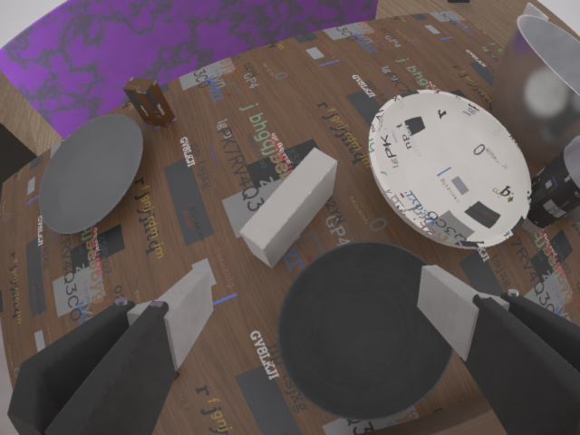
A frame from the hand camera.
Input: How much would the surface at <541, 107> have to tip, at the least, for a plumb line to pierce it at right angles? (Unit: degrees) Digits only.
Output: 86
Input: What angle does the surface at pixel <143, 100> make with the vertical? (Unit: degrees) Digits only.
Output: 0
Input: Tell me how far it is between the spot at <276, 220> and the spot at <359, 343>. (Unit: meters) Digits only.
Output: 0.11
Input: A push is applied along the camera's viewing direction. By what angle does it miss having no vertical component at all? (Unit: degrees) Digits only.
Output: 67
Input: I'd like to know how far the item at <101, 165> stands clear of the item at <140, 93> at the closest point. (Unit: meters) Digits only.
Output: 0.01
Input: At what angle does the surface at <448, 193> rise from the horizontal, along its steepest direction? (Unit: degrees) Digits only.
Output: 0
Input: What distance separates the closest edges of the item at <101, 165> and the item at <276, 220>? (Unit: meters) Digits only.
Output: 0.14
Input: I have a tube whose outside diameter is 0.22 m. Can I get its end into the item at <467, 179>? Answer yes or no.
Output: No
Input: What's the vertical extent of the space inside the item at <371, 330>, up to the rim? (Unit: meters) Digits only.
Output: 0.05
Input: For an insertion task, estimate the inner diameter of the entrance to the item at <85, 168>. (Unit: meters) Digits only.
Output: 0.15
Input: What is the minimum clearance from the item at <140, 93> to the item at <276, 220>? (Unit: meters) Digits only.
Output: 0.18
